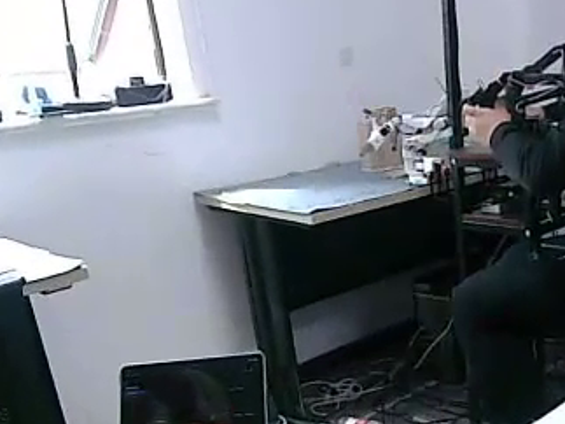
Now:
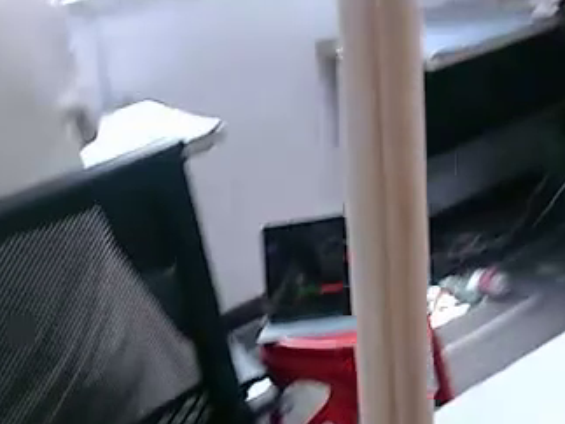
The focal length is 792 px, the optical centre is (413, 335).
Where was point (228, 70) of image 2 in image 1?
[99, 214]
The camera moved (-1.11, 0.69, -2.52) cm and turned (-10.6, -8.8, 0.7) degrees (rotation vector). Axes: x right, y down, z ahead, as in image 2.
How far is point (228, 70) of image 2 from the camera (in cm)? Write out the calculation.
Match in image 1: (99, 214)
Lens distortion: small
Corrected for the turn = (99, 214) rotated by (10.6, 8.8, -0.7) degrees = (220, 71)
Disparity in x = 220 - 228 = -8 px, too small to triangulate
Estimated depth: about 199.9 cm
